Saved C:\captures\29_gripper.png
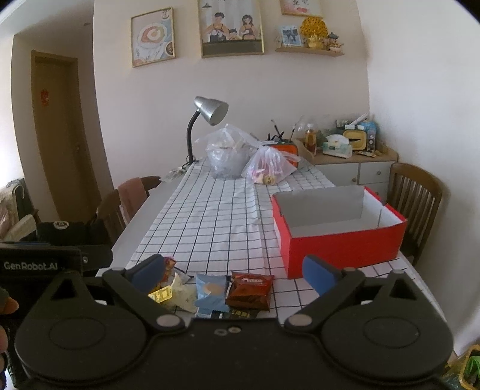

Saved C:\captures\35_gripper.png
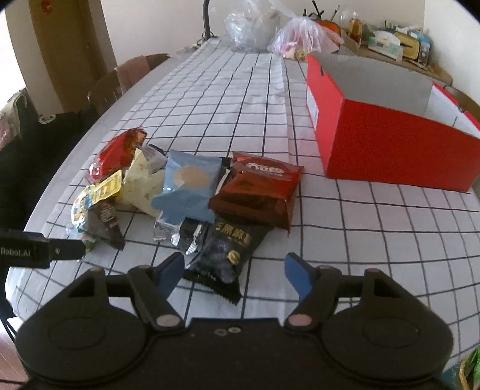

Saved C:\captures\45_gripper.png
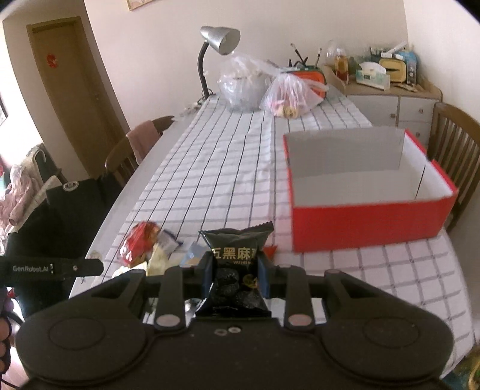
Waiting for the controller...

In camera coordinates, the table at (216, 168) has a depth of 0.576 meters.
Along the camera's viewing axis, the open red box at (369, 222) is 0.265 meters out.
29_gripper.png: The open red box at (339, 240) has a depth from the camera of 0.382 meters.
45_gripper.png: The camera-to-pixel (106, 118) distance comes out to 2.348 meters.
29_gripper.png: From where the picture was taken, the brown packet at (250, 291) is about 0.367 meters away.
